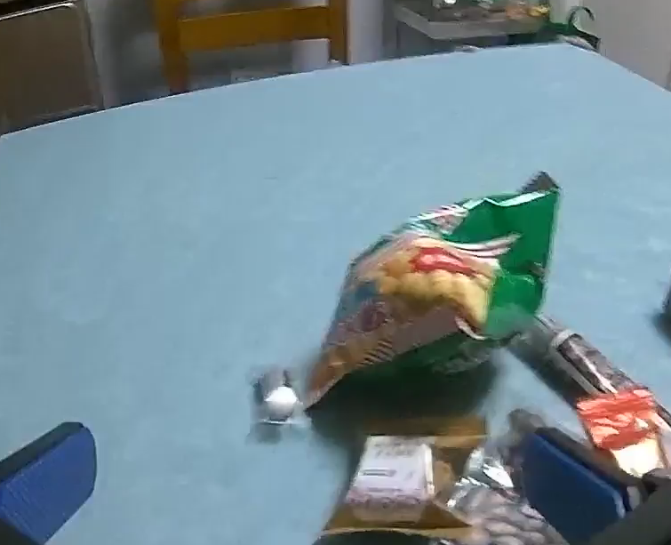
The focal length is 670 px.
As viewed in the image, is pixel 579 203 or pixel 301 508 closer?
pixel 301 508

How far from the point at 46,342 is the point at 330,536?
203 mm

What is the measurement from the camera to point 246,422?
311mm

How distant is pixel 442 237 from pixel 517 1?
137.8 cm

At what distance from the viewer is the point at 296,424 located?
30.9 centimetres

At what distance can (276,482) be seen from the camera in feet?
0.926

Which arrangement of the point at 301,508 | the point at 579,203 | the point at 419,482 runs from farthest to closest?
the point at 579,203 > the point at 301,508 > the point at 419,482

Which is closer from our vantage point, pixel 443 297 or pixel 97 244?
pixel 443 297

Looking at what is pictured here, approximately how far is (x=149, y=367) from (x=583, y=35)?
66.15 inches

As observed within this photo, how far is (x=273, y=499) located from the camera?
0.276 m

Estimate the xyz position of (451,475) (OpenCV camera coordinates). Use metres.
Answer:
(0.048, 0.083, 0.257)

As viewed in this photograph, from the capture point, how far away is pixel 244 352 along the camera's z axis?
0.349m

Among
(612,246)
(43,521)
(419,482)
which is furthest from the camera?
(612,246)

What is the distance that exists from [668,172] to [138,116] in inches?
19.23

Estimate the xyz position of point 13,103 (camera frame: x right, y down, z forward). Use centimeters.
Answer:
(-56.0, -29.6, 102.0)

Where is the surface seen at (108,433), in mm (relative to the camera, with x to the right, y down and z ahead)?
(-111, 80, 303)

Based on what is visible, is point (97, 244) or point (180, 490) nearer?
point (180, 490)

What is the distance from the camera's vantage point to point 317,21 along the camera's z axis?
133.0 cm

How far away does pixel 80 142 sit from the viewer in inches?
22.01

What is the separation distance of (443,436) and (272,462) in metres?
0.082

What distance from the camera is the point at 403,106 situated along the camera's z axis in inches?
23.67

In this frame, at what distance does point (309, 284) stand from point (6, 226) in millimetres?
243

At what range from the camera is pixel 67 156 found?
0.539 meters
